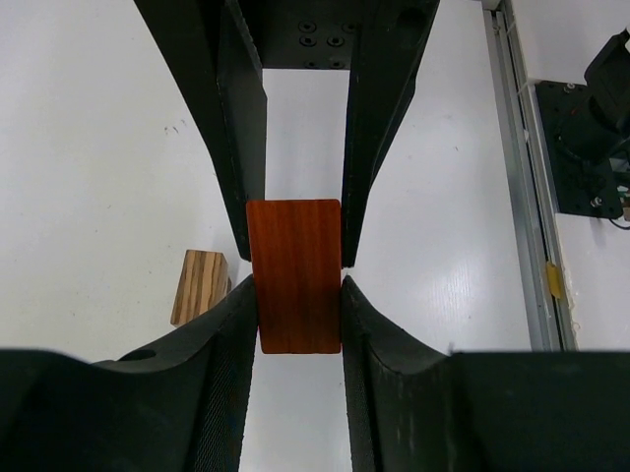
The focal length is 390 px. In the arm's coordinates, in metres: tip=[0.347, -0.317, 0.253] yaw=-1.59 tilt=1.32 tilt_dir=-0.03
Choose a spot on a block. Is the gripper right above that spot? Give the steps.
Block: pixel (293, 233)
Spot straight below the gripper: (299, 282)
Offset right in the image ≈ -0.001 m
Offset up in the image ≈ 0.007 m
Image right, in the arm's axes = (cos(yaw), sin(yaw)) = (cos(-1.59), sin(-1.59)) = (-0.019, -1.000)
Image up, in the arm's axes = (-sin(yaw), cos(yaw)) = (1.000, -0.019)
Move = offset right · image right + offset up · image up = -0.001 · (-0.019, -1.000) + 0.007 · (1.000, -0.019) = (0.007, 0.001) m
New position = tip + move = (0.347, -0.317) + (0.007, 0.001) = (0.354, -0.316) m
Length of the move = √(0.007² + 0.001²) = 0.007 m
Lined up (within 0.02 m)? 0.007 < 0.02, so yes
